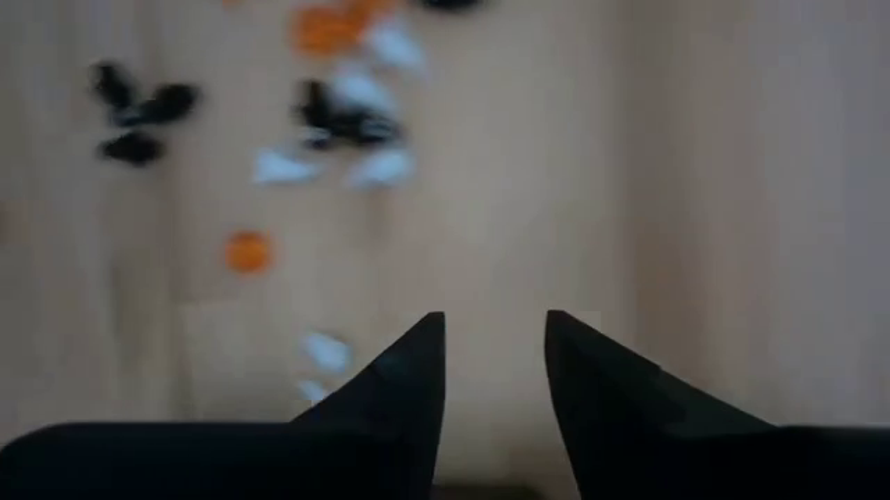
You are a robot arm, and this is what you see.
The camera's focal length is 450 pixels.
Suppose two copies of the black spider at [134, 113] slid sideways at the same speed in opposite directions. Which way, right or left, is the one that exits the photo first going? Left.
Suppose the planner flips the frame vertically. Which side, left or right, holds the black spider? Left.
